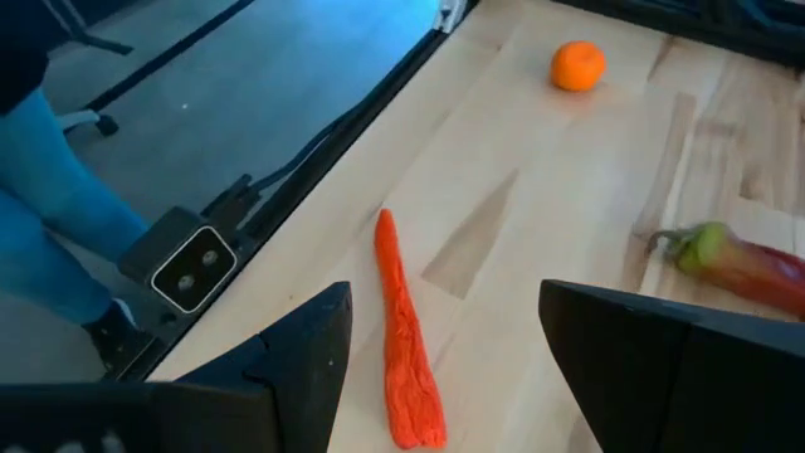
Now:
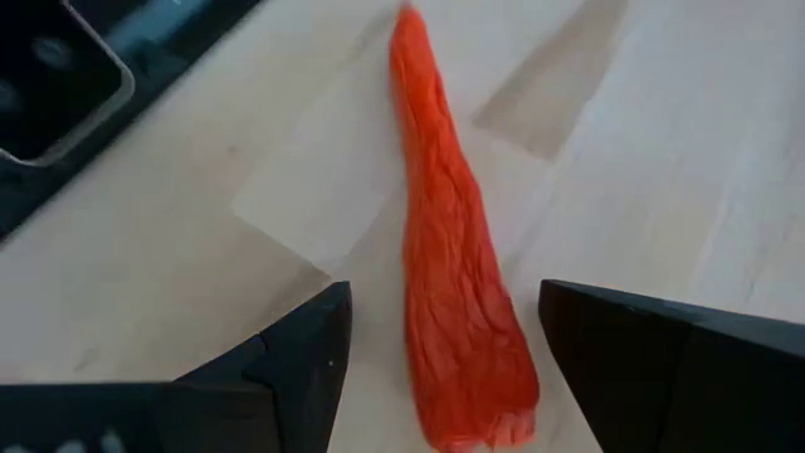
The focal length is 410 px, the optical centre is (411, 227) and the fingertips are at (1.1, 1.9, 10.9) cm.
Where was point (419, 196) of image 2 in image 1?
[391, 326]
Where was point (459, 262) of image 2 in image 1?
[408, 364]
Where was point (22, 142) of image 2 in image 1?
[188, 303]
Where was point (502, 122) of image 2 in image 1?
[437, 277]
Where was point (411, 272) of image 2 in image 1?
[387, 366]
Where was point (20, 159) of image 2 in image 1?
[186, 311]
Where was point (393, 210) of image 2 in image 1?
[378, 333]
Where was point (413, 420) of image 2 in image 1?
[388, 440]
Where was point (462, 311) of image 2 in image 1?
[410, 385]
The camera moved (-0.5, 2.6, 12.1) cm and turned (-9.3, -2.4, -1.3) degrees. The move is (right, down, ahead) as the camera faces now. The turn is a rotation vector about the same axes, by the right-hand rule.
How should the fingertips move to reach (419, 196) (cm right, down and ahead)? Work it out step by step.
In image 1: (391, 326)
Lens distortion: small
Without the rotation = (391, 326) rotated by (9.3, 2.4, 1.3) degrees = (407, 257)
Disparity in y = 257 - 196 = 61 px
Pixels from centre = 257 - 227 = 30 px
Depth = (focal length · move down - pixels from centre · move ahead) / disparity = (410 · 2.6 - 30 · 12.1) / 61 = (1066 - 363) / 61 = 703 / 61 = 11.5 cm
Right of the camera = (x - centre x) · depth / focal length = (419 - 411) · 11.5 / 410 = 0.2 cm
Down from the camera = (y - centre y) · depth / focal length = (196 - 227) · 11.5 / 410 = -0.9 cm
From the fingertips = (right, down, depth) - fingertips = (0.2, -0.9, 11.5) - (1.1, 1.9, 10.9) = (-0.9, -2.8, 0.6) cm
Between the fingers? no
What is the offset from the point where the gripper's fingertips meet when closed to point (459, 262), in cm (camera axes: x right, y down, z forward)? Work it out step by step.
In image 1: (408, 364)
Lens distortion: small, but the parallax is too slight for a reliable depth
Estimated depth ≈ 10.2 cm
Right of the camera = (x - centre x) · depth / focal length = (459 - 411) · 10.2 / 410 = 1.2 cm
Down from the camera = (y - centre y) · depth / focal length = (262 - 227) · 10.2 / 410 = 0.9 cm
From the fingertips = (right, down, depth) - fingertips = (1.2, 0.9, 10.2) - (1.1, 1.9, 10.9) = (0.1, -1.0, -0.7) cm
Between the fingers? maybe
